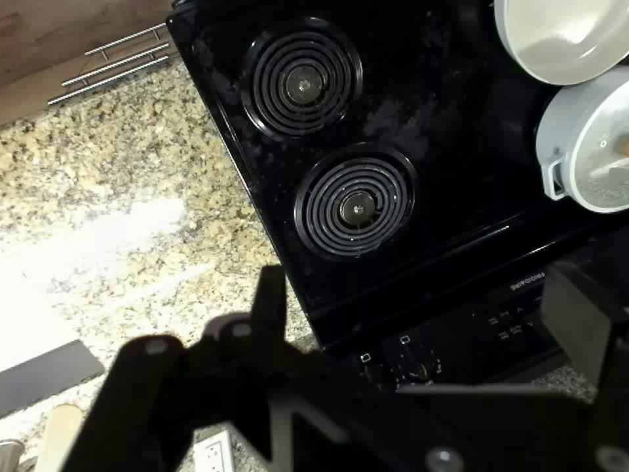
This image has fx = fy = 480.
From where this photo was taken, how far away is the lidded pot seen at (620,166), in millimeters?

approximately 818mm

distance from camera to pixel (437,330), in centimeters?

approximately 80.0cm

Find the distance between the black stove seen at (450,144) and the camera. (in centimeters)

approximately 83.6cm

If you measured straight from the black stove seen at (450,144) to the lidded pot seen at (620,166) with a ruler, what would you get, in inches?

approximately 11.6in

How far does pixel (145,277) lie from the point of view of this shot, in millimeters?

approximately 861mm

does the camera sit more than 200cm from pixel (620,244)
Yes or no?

no

